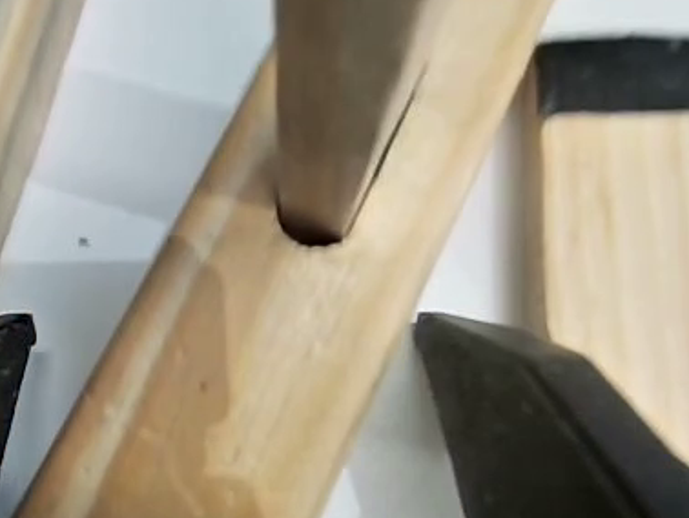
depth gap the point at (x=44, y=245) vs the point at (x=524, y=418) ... 0.042 meters
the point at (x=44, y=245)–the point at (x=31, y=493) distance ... 0.057 meters
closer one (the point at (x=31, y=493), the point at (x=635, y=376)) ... the point at (x=31, y=493)
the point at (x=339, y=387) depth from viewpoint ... 0.083 meters
